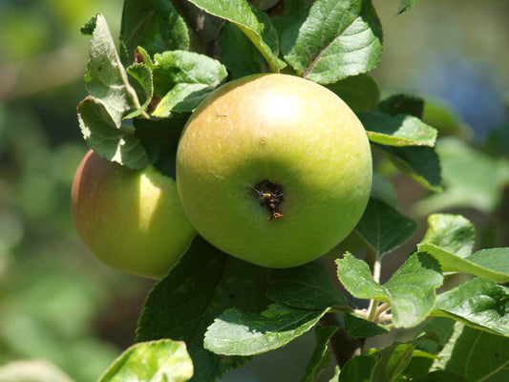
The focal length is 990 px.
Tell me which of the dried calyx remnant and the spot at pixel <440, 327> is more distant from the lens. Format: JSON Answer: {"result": "spot at pixel <440, 327>"}
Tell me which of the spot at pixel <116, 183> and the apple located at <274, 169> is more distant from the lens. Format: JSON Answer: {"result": "spot at pixel <116, 183>"}
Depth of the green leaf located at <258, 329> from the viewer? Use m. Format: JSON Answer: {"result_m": 0.367}
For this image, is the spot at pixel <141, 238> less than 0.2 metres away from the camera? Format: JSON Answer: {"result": false}
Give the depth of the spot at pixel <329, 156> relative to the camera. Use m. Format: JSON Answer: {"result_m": 0.367}
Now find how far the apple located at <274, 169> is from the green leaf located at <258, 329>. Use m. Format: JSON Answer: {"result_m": 0.060}
